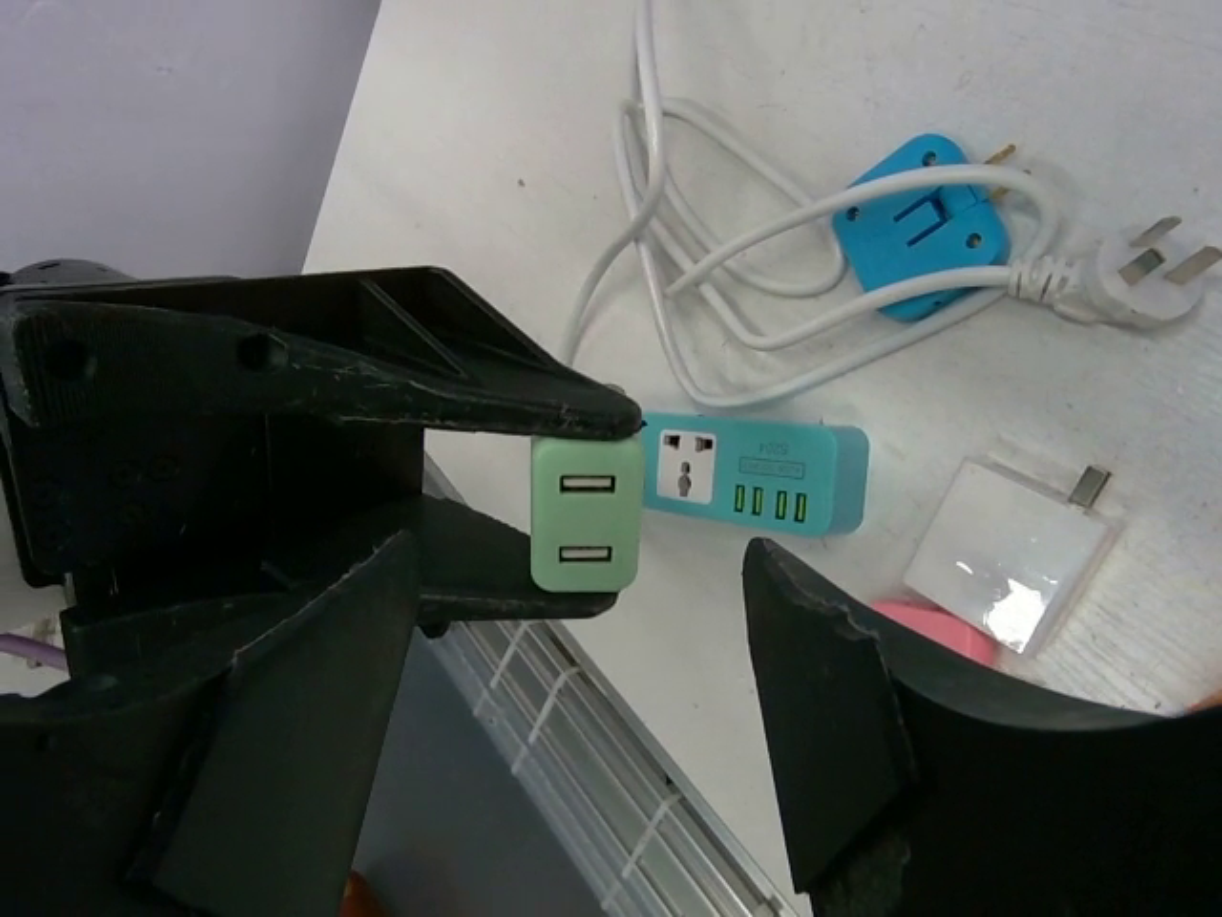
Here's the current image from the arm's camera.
Estimate the green USB charger near (587, 486)'s real width, not how big it looks in the image.
(1) 10.6 cm
(2) 1.2 cm
(3) 5.1 cm
(4) 2.5 cm
Answer:
(4)
